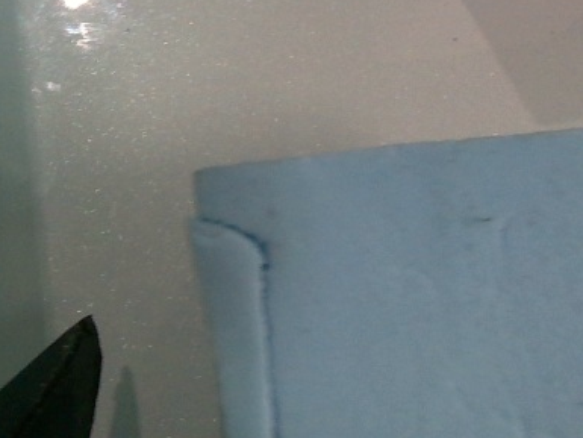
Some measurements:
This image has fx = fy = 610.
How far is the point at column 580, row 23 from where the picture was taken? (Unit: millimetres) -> Close to 142mm.
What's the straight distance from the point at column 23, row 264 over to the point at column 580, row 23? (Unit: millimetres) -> They're about 134mm apart.
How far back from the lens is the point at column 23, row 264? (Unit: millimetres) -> Somewhere near 115mm.
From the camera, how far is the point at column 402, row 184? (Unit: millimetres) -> That's 62mm.
